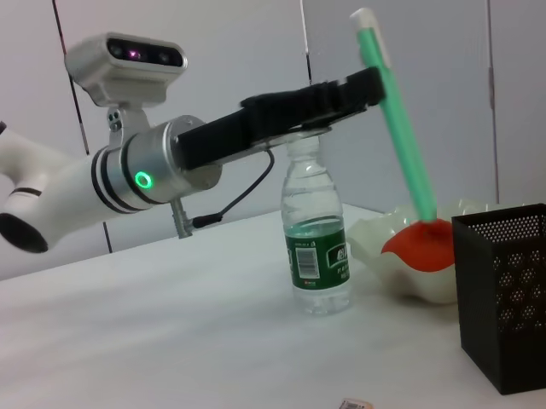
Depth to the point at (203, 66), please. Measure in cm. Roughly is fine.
around 88 cm

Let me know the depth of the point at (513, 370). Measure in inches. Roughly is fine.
around 14 in

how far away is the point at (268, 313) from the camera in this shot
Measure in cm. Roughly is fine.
around 53 cm

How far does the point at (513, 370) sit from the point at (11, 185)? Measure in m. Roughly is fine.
around 0.74 m

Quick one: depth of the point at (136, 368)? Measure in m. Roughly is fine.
around 0.46 m

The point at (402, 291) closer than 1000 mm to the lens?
yes

